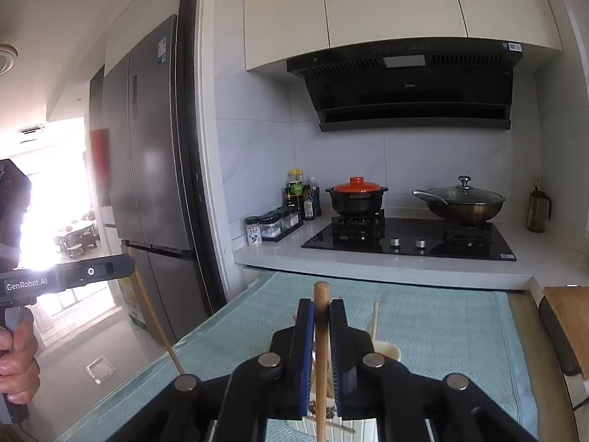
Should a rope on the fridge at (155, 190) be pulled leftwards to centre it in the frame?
no
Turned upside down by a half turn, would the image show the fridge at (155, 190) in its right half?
yes
